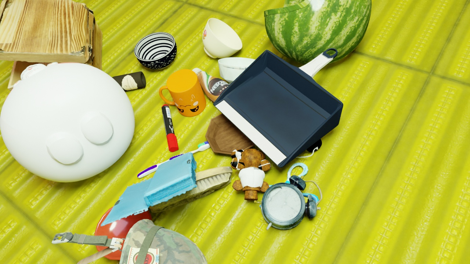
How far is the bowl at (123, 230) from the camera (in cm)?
69.6
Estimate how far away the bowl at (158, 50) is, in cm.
98.0
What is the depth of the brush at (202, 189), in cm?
71.5
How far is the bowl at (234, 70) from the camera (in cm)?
87.1
